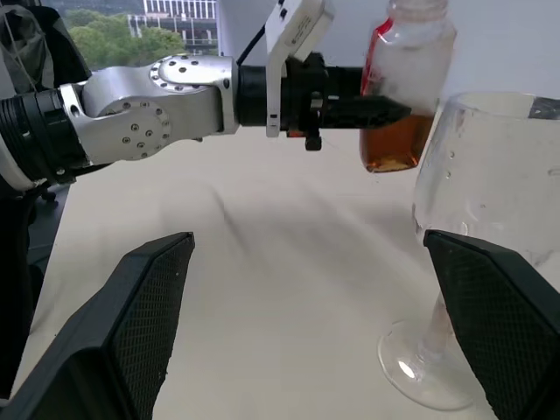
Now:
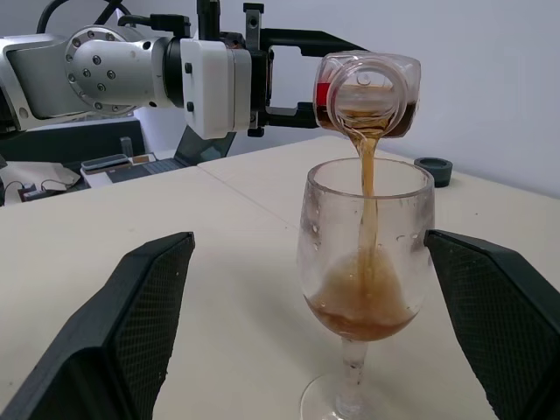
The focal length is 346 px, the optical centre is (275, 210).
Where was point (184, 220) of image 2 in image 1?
[264, 169]
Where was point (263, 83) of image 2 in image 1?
moved
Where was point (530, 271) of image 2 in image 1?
on the gripper
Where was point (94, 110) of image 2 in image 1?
moved
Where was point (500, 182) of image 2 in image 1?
out of view
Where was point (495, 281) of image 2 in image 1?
on the gripper
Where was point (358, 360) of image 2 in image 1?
hidden
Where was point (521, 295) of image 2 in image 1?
on the gripper
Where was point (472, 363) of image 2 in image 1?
on the gripper
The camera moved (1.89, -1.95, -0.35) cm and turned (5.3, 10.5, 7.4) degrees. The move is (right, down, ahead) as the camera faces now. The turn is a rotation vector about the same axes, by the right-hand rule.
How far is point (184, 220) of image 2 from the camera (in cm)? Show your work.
Match in image 1: (264, 169)
Lens distortion: small
With the camera's turn undone = (264, 169) rotated by (-5.3, -10.5, -7.4) degrees = (197, 207)
Disparity in x = 197 - 184 = 13 px
Pixels from centre = 197 - 275 = -78 px
Depth = (focal length * move right - pixels from centre * move ahead) / disparity = (346 * 1.89 - (-78) * (-0.35)) / 13 = (653.94 - 27.3) / 13 = 626.64 / 13 = 48.2 cm
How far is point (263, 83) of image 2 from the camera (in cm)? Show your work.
Match in image 1: it moved, so can't triangulate
Estimated depth ≈ 21.4 cm
